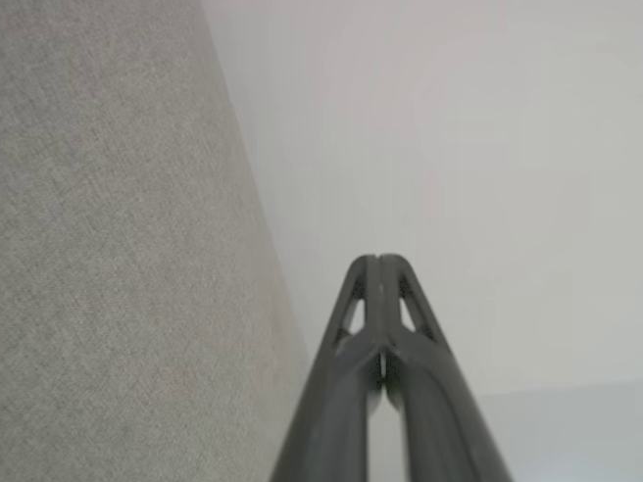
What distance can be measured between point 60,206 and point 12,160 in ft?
0.081

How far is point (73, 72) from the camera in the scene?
198 millimetres

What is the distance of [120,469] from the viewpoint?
0.219 metres

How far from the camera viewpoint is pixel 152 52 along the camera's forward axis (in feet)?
0.835

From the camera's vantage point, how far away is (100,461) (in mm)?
209

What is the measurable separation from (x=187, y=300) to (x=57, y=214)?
0.096 meters

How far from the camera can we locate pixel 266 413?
14.78 inches

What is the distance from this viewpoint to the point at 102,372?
0.689 ft

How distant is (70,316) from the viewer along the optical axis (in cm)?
19.5

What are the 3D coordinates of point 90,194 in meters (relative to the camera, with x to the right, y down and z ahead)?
(-0.093, -0.019, 0.206)

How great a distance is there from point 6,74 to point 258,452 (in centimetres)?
28.1

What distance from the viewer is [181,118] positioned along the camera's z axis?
28.1 cm

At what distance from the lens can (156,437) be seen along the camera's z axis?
24.0cm

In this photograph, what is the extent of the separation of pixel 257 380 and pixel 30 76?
251mm

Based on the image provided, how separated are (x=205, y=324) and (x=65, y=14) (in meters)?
0.172

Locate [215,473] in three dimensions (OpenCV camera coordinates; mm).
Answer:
(-59, 131, 292)

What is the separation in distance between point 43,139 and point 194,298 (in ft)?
0.396

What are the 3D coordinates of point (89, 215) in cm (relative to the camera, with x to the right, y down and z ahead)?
(-9.3, -1.1, 20.4)
